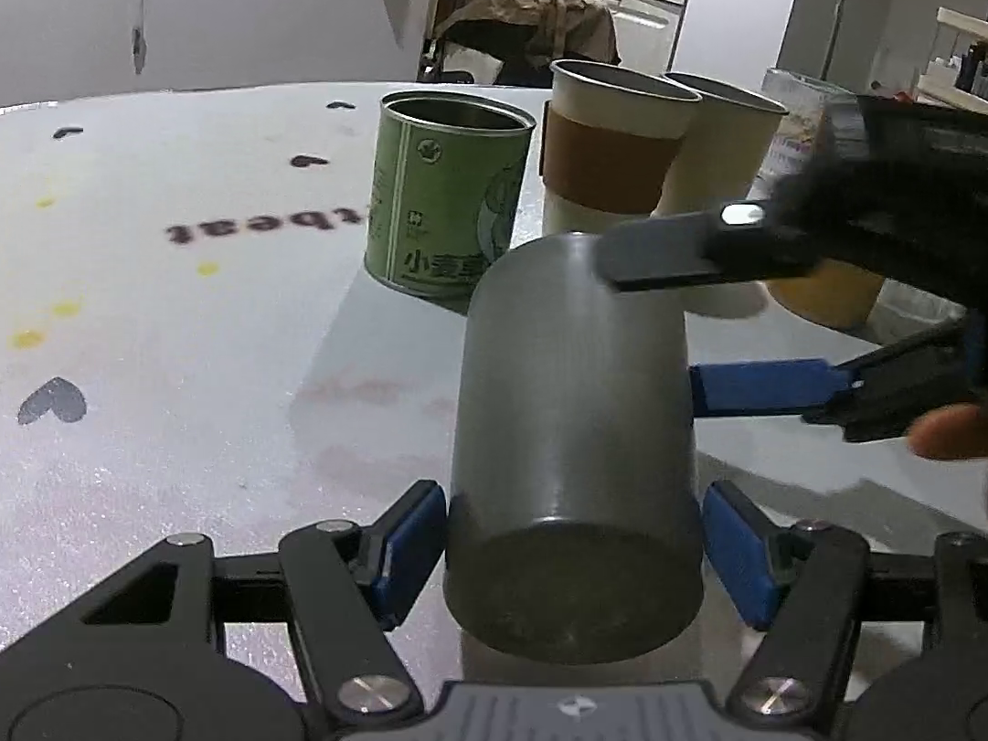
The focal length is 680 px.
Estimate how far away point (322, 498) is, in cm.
18.8
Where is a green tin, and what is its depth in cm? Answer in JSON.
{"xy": [450, 206], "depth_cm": 28.3}
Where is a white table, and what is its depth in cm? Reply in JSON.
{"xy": [121, 311], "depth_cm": 23.8}
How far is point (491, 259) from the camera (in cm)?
30.9
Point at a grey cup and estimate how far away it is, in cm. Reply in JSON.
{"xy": [578, 448], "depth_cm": 12.5}
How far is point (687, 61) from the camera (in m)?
2.03
